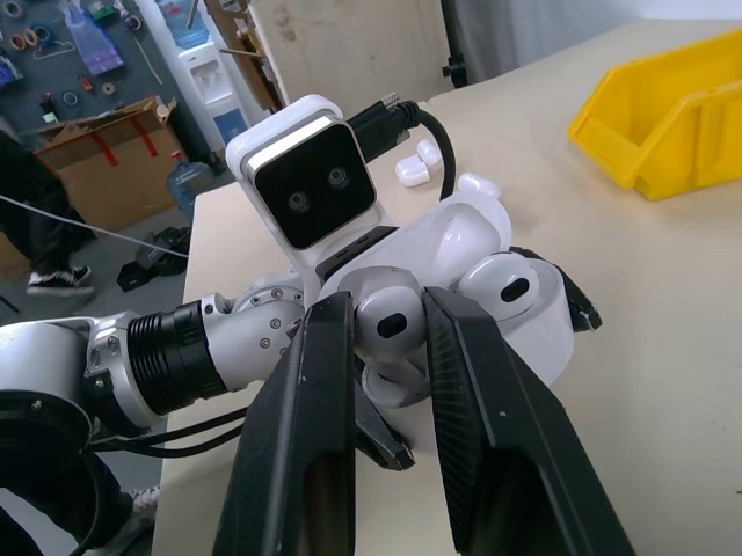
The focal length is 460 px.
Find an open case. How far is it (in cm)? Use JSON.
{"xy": [528, 329], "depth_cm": 12.7}
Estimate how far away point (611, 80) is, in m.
0.43
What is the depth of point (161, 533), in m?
0.25
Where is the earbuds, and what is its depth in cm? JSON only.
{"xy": [387, 329], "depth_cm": 10.0}
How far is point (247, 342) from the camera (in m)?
0.25
